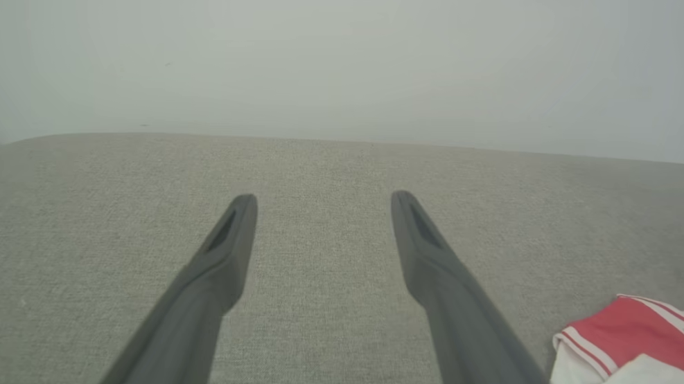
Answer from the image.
quick check: pixel (671, 271) or pixel (119, 88) closer to cam?
Answer:
pixel (671, 271)
quick check: pixel (531, 37) or pixel (350, 304) closer to cam?
Answer:
pixel (350, 304)
quick check: pixel (190, 220) or pixel (407, 59) closer to cam?
Answer:
pixel (190, 220)
